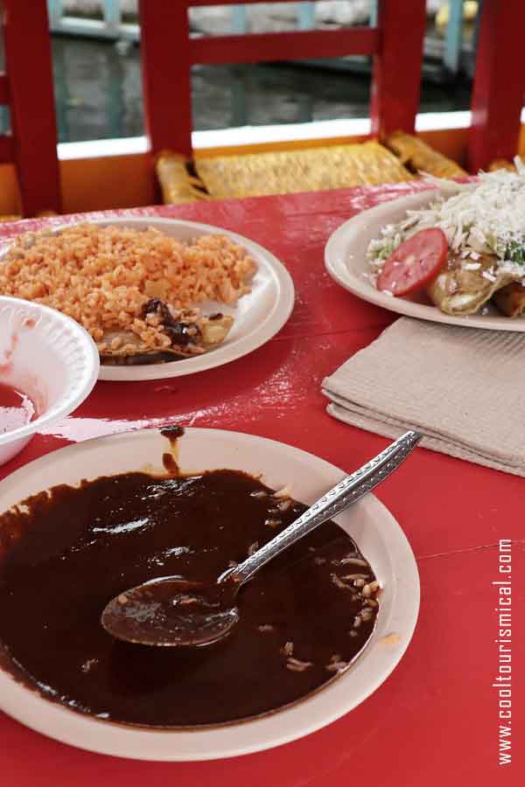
1. Which has more distance from the camera: the spoon handle or the tomato slice?
(a) the spoon handle
(b) the tomato slice
b
2. How long is the tomato slice in reality?
(a) 2.1 inches
(b) 4.2 inches
a
